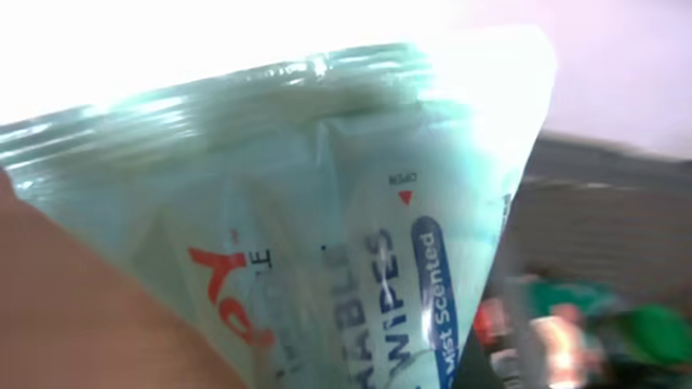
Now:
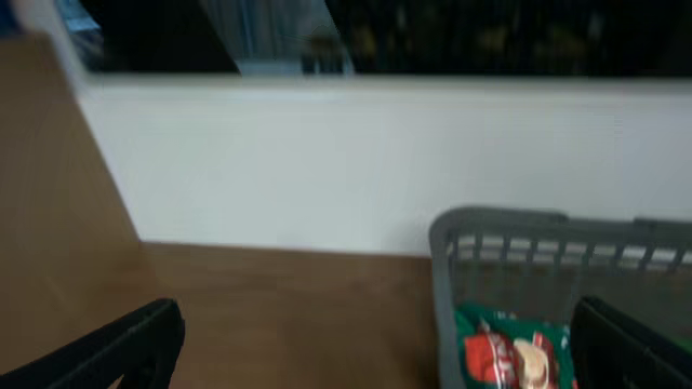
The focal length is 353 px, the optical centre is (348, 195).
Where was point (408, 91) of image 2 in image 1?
out of view
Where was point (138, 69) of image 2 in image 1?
out of view
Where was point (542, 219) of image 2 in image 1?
[600, 155]
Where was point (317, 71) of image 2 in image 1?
out of view
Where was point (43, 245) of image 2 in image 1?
out of view
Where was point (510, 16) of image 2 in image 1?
out of view
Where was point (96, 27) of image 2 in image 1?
out of view
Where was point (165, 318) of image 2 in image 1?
on the gripper
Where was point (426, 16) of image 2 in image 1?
out of view
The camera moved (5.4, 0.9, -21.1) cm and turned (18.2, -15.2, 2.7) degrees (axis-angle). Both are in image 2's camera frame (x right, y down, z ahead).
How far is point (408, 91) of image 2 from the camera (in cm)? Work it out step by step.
In image 1: out of view, so can't triangulate
Estimated depth ≈ 60.5 cm
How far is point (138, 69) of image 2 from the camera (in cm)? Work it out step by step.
In image 1: out of view, so can't triangulate
Estimated depth ≈ 65.5 cm
